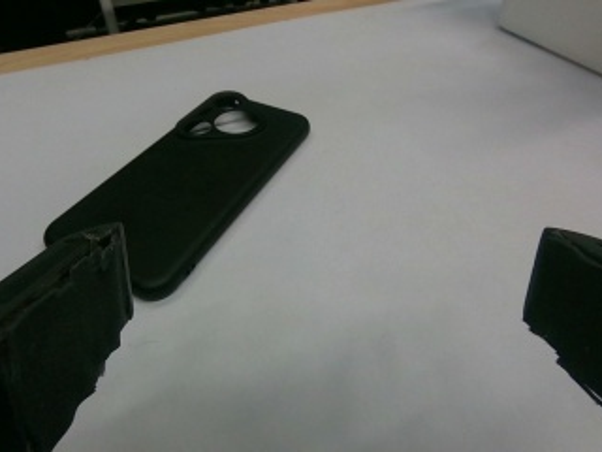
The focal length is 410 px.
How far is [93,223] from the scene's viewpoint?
0.20 metres

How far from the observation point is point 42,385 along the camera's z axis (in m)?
0.06

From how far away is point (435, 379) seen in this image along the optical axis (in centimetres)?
16.4

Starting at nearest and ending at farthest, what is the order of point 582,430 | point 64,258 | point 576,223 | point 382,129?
point 64,258 < point 582,430 < point 576,223 < point 382,129

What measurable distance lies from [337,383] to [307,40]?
0.33 metres

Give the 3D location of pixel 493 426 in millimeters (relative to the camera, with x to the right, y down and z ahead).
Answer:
(72, 75, 153)

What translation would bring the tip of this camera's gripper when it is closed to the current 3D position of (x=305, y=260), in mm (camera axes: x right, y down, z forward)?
(-4, 10, 90)

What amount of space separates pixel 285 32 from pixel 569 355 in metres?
0.39

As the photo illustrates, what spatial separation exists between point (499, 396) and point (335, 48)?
0.33 meters

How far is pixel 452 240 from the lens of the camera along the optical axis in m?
0.22

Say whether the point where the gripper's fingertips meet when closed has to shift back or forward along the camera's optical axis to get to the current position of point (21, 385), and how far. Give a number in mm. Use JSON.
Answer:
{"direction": "back", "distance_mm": 55}

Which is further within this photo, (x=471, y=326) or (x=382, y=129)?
(x=382, y=129)

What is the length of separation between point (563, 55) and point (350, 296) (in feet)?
1.13

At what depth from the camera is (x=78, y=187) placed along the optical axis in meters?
0.23

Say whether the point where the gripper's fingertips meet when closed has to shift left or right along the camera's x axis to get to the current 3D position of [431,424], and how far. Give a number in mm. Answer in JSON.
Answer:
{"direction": "right", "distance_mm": 42}

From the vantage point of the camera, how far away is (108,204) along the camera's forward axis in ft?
0.70

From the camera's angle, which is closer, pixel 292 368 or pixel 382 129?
pixel 292 368

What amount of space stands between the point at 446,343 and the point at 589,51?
0.33m

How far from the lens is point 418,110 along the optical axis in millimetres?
309

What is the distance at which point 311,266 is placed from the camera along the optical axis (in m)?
0.20

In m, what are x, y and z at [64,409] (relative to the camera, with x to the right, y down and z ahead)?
(-0.040, 0.031, 0.068)

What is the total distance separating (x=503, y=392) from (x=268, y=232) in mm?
127

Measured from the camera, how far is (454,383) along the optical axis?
0.538 ft

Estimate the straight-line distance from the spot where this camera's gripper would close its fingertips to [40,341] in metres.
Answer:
0.07

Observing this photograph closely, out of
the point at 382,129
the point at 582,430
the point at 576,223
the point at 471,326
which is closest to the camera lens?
the point at 582,430

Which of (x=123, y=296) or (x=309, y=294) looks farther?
(x=309, y=294)

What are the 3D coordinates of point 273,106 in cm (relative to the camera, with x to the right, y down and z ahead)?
(-1.9, -8.3, 28.5)
